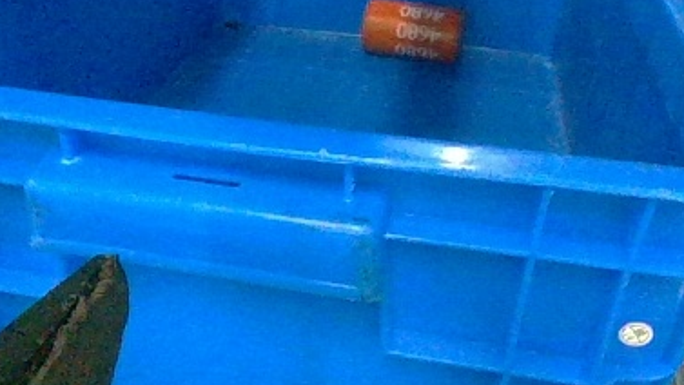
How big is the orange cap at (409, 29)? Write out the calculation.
Actual size: about 7.6 cm
Opposite edges: (364, 24), (459, 36)
Apparent size = sqrt((459 - 364)^2 + (36 - 24)^2) = 96 px
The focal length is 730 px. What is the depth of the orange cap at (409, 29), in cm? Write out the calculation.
Distance from the camera = focal length * actual size / apparent size = 730 * 7.6 / 96 = 57.8 cm
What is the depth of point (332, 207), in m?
0.198
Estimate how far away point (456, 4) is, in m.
0.599
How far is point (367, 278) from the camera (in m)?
0.198
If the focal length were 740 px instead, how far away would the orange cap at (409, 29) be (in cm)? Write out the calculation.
Distance from the camera = focal length * actual size / apparent size = 740 * 7.6 / 96 = 58.6 cm
